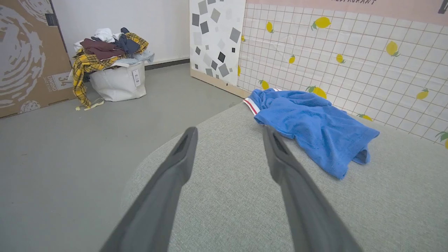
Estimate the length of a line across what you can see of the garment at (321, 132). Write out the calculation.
Physical size ≈ 28.4 cm
Edges: (253, 91), (368, 161)
Size in the image = √((368 - 253)² + (161 - 91)²) = 135 px
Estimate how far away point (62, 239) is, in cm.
52.0
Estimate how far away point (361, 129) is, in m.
0.30
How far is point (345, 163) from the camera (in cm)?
26.2
